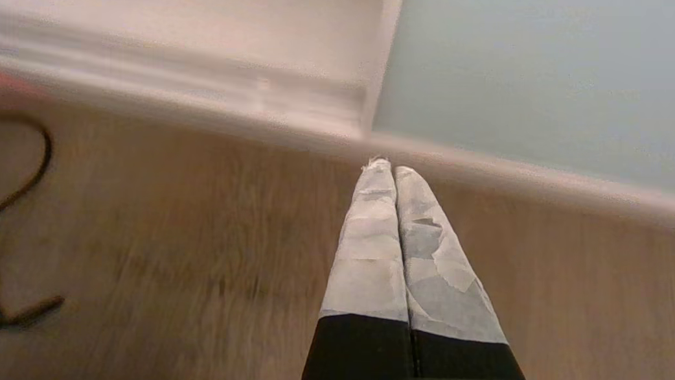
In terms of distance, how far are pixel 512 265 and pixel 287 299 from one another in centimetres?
41.6

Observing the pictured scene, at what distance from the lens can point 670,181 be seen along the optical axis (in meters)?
0.704

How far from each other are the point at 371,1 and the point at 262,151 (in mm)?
381

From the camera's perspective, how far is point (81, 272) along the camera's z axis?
70.6 cm

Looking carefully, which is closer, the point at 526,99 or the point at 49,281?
the point at 526,99

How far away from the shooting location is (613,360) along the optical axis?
69.6cm

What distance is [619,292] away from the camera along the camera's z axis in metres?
0.746

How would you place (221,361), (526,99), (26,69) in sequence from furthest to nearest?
(26,69)
(221,361)
(526,99)

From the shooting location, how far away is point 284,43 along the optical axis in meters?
0.808

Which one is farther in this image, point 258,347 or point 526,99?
point 258,347

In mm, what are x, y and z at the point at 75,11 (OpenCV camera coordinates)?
(-493, -336, 805)

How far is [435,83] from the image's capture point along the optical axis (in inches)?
23.18

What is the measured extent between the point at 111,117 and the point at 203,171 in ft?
0.707

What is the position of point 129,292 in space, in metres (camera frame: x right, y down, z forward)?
(-0.346, 0.171, 0.699)

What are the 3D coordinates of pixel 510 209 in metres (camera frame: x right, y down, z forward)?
(0.338, 0.038, 0.798)

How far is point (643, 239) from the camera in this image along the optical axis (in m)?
0.791

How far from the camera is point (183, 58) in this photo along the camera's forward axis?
31.06 inches

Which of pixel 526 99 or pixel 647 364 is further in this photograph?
pixel 647 364

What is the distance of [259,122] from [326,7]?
0.283m

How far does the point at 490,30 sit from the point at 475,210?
1.291 ft

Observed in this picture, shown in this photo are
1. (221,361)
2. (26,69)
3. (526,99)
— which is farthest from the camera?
(26,69)

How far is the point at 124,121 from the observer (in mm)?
816

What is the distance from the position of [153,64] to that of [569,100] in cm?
70.3
